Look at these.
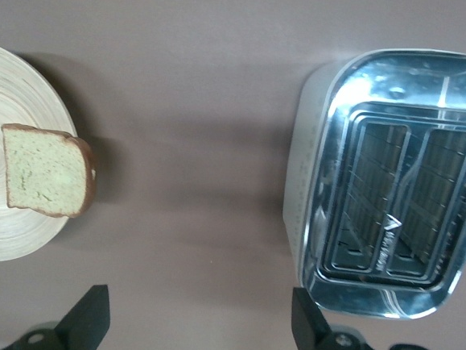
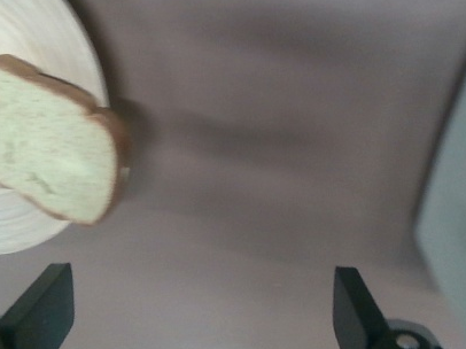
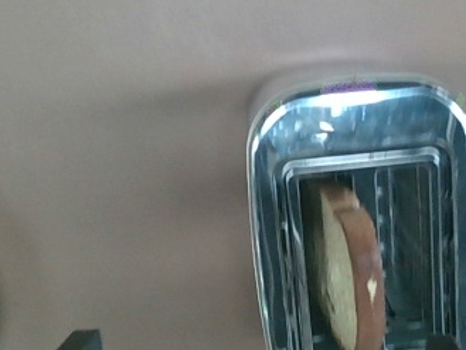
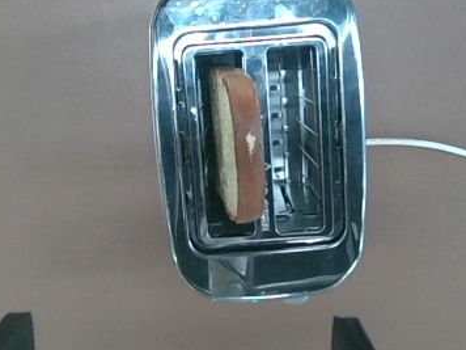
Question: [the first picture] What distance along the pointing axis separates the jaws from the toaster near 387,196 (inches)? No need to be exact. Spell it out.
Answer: five inches

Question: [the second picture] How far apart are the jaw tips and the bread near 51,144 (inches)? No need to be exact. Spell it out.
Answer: ten inches

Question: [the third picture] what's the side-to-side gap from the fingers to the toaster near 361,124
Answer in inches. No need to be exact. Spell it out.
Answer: two inches right

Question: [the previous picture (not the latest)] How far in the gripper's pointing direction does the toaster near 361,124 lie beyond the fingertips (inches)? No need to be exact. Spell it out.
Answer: eight inches

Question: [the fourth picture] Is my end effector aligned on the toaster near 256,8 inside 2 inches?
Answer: no

